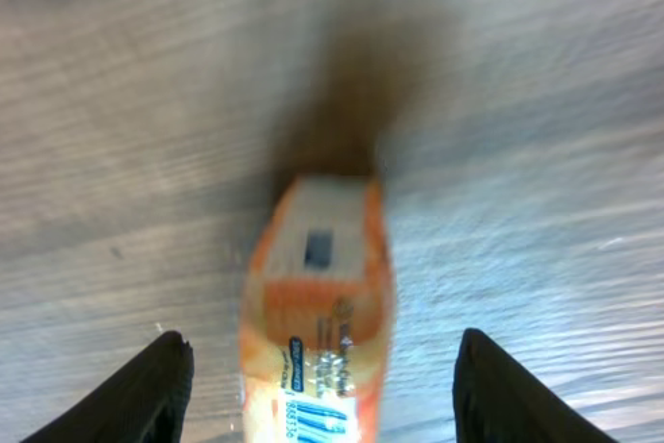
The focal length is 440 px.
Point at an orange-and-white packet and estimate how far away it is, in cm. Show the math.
Position in the image: (317, 305)
Opposite edges: (242, 309), (392, 309)
Size in the image = 392 - 242 = 150 px
Actual size: about 2.7 cm
Distance from the camera = focal length * actual size / size in the image = 440 * 2.7 / 150 = 7.9 cm
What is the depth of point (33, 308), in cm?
15.5
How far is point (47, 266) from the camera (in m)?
0.15
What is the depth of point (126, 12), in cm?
11.0
